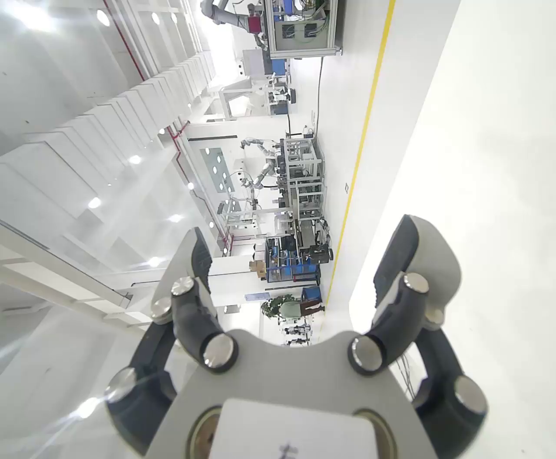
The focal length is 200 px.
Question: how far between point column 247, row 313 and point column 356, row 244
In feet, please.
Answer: 18.1 ft.

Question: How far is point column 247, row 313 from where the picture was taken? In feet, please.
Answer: 21.7 ft.

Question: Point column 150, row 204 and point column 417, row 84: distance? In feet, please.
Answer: 18.6 ft.

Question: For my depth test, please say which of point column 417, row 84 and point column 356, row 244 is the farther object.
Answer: Point column 356, row 244.

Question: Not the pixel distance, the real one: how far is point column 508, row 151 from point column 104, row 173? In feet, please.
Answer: 17.3 ft.

